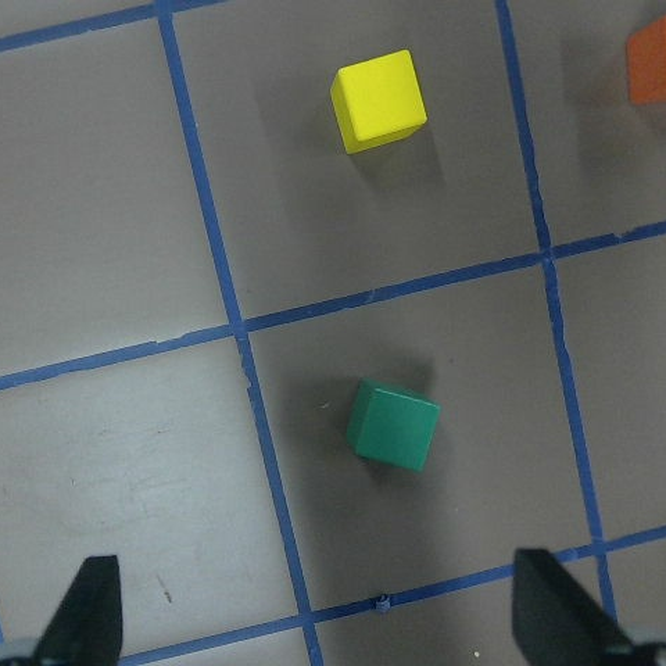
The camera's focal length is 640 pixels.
1. In the real world, how wide is the block near column 376, row 96? Reply in plain English.
57 millimeters wide.
2. Could you estimate how far the block near column 376, row 96 is from the camera? Reply in plain English.
Roughly 429 millimeters.
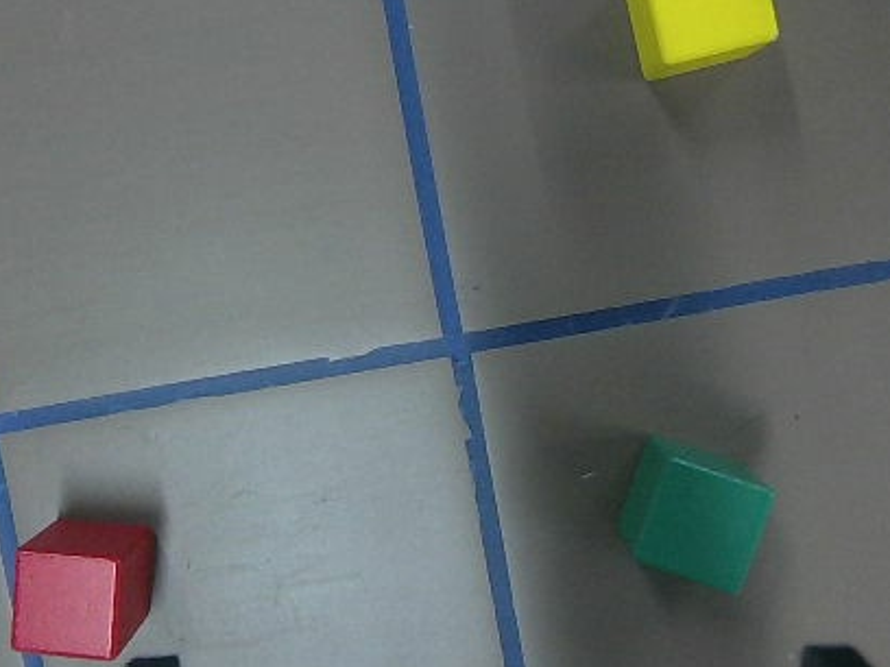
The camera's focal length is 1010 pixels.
3. Could you estimate how far the block near column 81, row 596 is from the camera? Reply in plain English.
Roughly 458 millimeters.
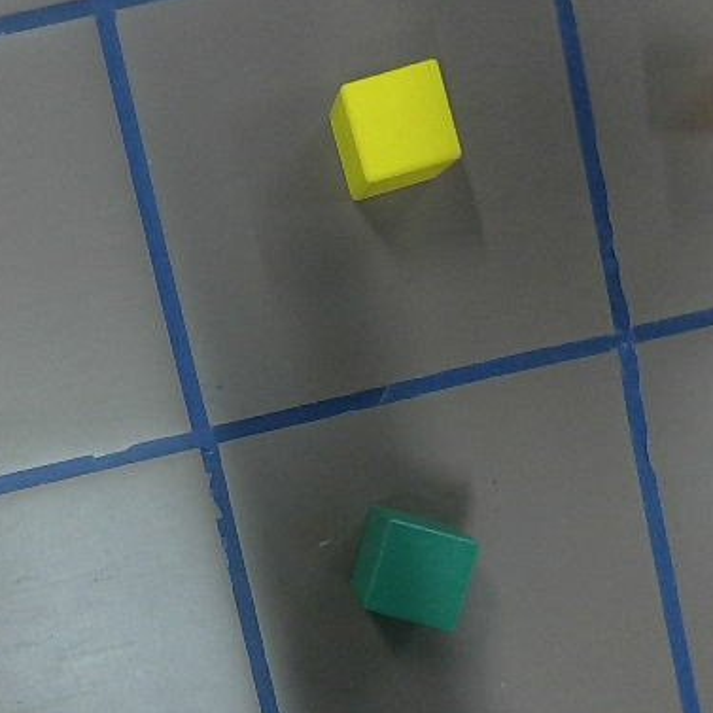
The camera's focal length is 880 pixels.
4. Could you estimate how far the yellow cube is from the camera? Reply in plain English.
Roughly 430 millimeters.
